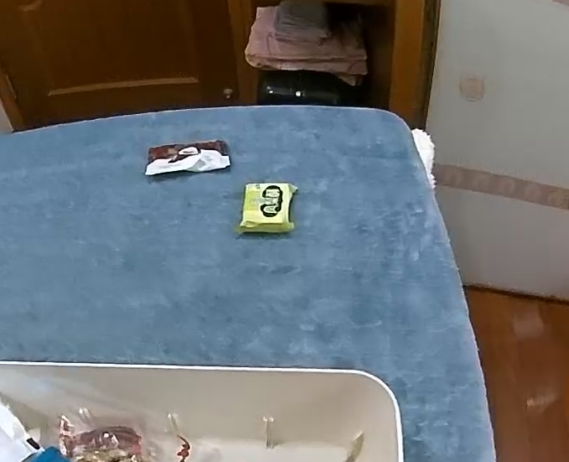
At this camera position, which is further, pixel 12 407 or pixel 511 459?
pixel 511 459

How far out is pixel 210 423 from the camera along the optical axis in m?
0.293

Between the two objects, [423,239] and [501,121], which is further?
[501,121]

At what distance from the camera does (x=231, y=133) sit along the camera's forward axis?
56.3 centimetres

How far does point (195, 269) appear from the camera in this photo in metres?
0.418

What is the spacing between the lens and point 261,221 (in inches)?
17.32

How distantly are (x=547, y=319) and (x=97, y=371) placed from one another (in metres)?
1.287

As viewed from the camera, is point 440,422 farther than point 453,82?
No

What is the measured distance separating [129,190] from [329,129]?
0.750 feet

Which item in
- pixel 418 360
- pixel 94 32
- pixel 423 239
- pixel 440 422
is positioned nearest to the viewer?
pixel 440 422

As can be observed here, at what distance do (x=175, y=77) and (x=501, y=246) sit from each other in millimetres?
1098

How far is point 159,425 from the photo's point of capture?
29.4 cm

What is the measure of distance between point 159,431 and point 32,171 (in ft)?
1.210

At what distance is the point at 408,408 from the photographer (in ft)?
1.095

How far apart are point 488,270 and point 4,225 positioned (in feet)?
3.683

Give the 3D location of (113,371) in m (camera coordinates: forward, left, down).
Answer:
(0.261, 0.093, 0.076)

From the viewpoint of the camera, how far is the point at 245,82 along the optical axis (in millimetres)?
1607

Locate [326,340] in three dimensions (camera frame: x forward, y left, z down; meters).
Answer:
(0.371, -0.031, 0.079)

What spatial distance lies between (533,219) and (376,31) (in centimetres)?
52.8

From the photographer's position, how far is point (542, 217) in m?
1.109

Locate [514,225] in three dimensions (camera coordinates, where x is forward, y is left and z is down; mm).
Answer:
(1139, -545, -48)

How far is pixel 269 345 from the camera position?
1.202 ft

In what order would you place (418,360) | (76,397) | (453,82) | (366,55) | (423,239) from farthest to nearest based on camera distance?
(366,55) > (453,82) > (423,239) > (418,360) > (76,397)
